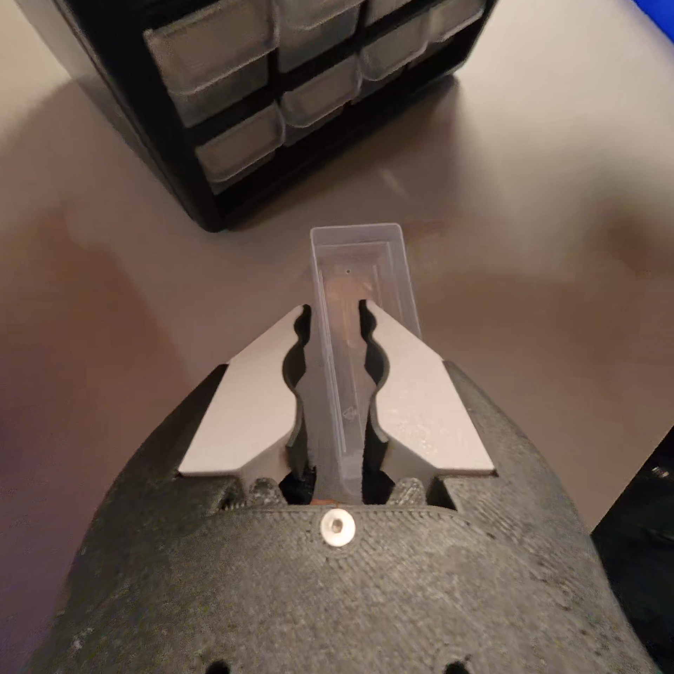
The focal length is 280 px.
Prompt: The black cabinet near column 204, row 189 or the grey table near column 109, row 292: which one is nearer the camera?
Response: That would be the black cabinet.

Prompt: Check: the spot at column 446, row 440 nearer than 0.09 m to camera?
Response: yep

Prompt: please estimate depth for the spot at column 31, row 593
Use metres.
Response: Somewhere near 0.152 m.

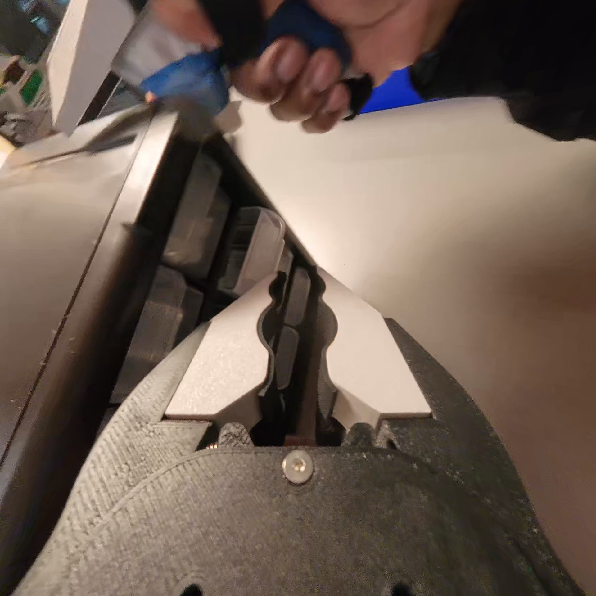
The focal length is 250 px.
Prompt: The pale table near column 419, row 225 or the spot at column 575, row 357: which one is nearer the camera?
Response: That would be the spot at column 575, row 357.

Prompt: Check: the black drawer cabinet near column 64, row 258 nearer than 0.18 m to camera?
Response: yep

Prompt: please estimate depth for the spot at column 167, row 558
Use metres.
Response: Somewhere near 0.040 m.

